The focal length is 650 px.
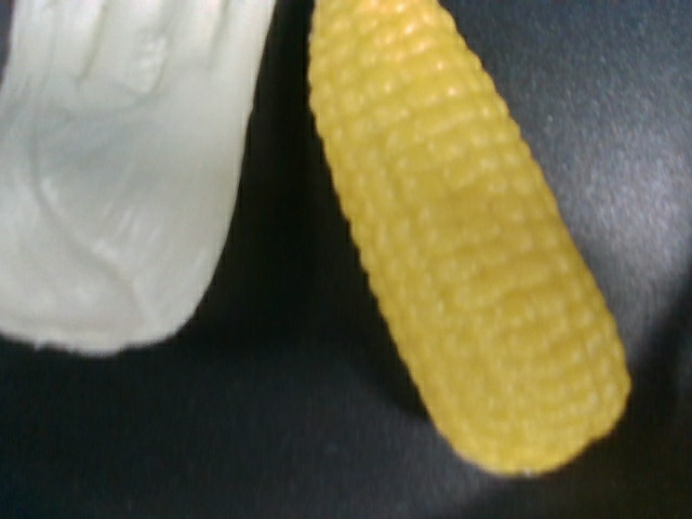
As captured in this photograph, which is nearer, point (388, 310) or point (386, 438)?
point (388, 310)

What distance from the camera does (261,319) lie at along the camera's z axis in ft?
0.431

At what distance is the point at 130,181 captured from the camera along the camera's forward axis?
4.13 inches

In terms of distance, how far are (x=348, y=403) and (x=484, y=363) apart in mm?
39

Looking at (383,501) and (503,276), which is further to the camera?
(383,501)

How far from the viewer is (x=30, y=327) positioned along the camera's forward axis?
4.13 inches

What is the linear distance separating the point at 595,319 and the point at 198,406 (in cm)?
7.7

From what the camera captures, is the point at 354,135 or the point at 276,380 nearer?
the point at 354,135

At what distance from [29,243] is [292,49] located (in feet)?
0.204

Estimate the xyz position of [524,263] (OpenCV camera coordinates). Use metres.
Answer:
(0.027, 0.000, 0.101)

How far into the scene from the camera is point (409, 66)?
0.337ft

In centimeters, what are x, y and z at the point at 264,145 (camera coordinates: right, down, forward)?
(-1.7, -2.3, 13.1)

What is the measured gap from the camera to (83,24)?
116 mm

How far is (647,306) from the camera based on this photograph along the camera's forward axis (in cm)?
13.0

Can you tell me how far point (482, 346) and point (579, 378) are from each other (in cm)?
1.6

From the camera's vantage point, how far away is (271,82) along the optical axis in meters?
0.131

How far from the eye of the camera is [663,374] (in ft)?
0.426

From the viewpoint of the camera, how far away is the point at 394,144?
0.338 feet

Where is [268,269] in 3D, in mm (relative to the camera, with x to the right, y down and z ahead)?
(-16, 2, 131)

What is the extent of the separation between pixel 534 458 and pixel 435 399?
0.72 inches

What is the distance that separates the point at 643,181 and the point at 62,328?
4.31 inches
